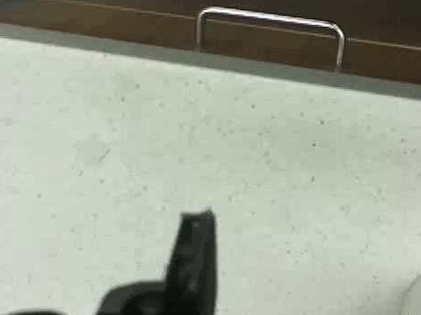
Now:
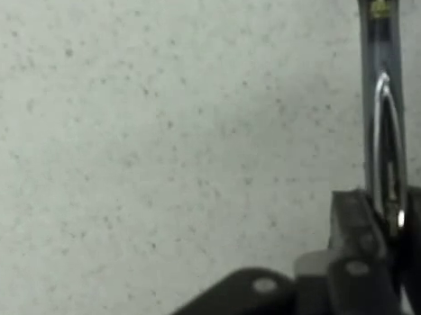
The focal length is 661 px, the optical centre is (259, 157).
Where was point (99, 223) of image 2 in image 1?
[23, 276]
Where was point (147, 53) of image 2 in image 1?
[81, 214]
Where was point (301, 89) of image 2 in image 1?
[152, 263]
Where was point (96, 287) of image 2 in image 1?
[9, 303]
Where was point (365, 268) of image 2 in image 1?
on the gripper
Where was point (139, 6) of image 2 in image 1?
[84, 193]
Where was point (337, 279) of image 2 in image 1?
on the gripper
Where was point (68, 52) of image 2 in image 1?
[39, 195]
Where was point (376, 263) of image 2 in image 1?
on the gripper
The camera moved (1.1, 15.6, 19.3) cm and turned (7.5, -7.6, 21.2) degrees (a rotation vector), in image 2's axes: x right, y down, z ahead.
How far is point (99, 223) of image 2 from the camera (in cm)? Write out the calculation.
Same point in image 1: (23, 276)
Lens distortion: small
With the camera's turn undone = (23, 276) rotated by (-7.5, 7.6, -21.2) degrees = (183, 424)
Disparity in y = 424 - 223 = 201 px
Pixels from centre = 424 - 157 = 267 px
Depth = (focal length × move down - pixels from centre × move ahead) / disparity = (661 × 15.6 - 267 × 19.3) / 201 = (10311.6 - 5153.1) / 201 = 5158.5 / 201 = 25.7 cm
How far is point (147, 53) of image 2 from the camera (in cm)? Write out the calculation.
Same point in image 1: (81, 214)
Lens distortion: small
With the camera's turn undone = (81, 214) rotated by (-7.5, 7.6, -21.2) degrees = (215, 344)
Disparity in y = 344 - 53 = 291 px
Pixels from centre = 344 - 157 = 187 px
Depth = (focal length × move down - pixels from centre × move ahead) / disparity = (661 × 15.6 - 187 × 19.3) / 291 = (10311.6 - 3609.1) / 291 = 6702.5 / 291 = 23.0 cm
